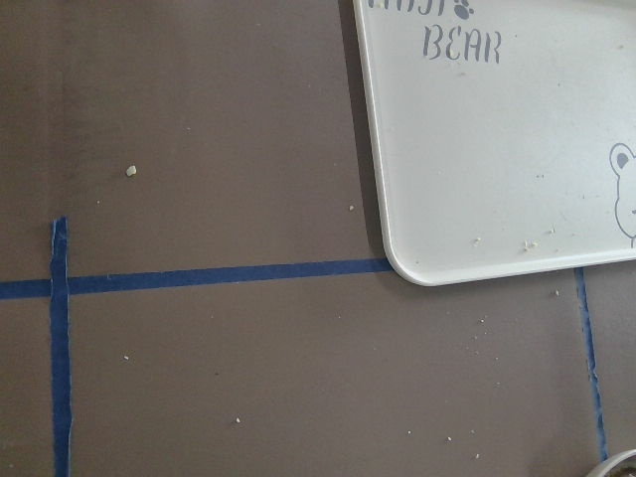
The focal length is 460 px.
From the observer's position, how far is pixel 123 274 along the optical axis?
272 mm

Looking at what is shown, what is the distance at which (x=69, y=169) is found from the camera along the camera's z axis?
0.268 metres

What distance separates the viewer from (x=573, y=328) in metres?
0.393

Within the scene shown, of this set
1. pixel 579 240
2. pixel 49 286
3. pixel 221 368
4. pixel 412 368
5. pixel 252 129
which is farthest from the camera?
pixel 579 240

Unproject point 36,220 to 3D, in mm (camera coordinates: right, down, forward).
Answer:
(-158, -12, 259)

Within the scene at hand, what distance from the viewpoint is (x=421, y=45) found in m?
0.370

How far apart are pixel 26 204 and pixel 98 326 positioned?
0.261 feet

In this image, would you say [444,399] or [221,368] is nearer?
[221,368]

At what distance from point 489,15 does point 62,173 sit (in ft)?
1.186

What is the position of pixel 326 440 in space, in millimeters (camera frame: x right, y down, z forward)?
(5, 131, 303)

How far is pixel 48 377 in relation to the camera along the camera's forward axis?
25.2 centimetres

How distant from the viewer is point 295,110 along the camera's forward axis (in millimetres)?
324

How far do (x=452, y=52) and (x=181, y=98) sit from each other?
0.225 m

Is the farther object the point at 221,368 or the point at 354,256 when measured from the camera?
the point at 354,256

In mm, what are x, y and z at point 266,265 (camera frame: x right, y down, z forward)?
(-34, 16, 303)

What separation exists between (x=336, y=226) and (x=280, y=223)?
0.041 m

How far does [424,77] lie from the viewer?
36.7 centimetres

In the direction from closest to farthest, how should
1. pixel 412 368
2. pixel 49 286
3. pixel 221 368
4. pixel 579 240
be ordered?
pixel 49 286 < pixel 221 368 < pixel 412 368 < pixel 579 240

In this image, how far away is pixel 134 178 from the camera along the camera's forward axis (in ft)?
0.920

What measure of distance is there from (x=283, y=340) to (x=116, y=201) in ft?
0.440

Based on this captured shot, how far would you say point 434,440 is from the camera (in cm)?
33.2

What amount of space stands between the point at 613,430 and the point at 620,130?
0.909ft
